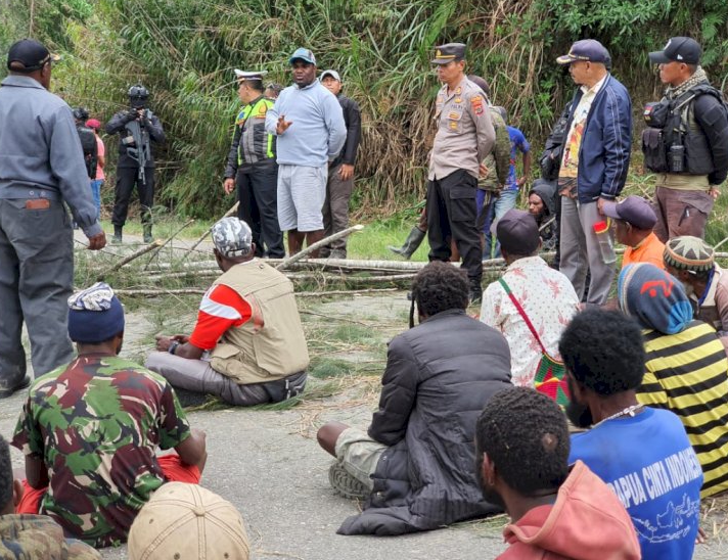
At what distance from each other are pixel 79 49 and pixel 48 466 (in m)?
17.1

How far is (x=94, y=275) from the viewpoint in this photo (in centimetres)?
974

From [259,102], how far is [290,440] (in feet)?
20.3

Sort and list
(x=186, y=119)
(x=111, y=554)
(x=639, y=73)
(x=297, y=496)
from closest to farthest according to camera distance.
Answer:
(x=111, y=554) → (x=297, y=496) → (x=639, y=73) → (x=186, y=119)

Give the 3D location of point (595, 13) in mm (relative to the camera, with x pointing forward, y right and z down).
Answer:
(14658, 3186, -3664)

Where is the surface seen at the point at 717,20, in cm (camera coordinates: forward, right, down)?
(1404, 466, -342)

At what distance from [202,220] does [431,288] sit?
13.5 meters

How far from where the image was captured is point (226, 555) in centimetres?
279

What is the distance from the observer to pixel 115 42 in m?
19.1

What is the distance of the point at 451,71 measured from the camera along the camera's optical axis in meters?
9.08

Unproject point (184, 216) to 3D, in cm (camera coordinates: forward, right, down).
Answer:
(1789, -301, -107)

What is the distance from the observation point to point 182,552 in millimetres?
2747

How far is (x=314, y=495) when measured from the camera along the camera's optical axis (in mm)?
5186

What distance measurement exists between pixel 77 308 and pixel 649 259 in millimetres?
3618

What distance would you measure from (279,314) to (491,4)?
10774mm

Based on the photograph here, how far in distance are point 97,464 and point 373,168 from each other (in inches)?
497

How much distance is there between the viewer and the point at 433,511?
15.0 feet

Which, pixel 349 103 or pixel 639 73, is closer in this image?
pixel 349 103

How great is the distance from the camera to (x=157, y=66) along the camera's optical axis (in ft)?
61.3

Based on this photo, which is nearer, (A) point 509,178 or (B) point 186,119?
(A) point 509,178

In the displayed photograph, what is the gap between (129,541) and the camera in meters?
2.88

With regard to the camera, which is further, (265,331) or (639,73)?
(639,73)

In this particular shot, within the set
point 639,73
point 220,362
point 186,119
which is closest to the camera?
point 220,362
